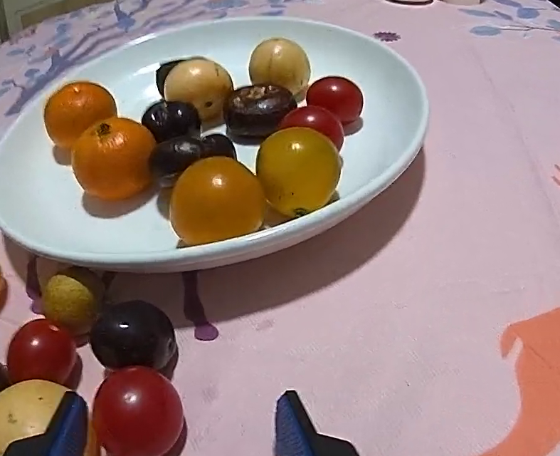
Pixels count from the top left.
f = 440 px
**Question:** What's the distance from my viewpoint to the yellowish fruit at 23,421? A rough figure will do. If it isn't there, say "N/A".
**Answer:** About 11 cm.

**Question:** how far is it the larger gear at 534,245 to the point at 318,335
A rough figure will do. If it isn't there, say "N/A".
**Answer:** N/A

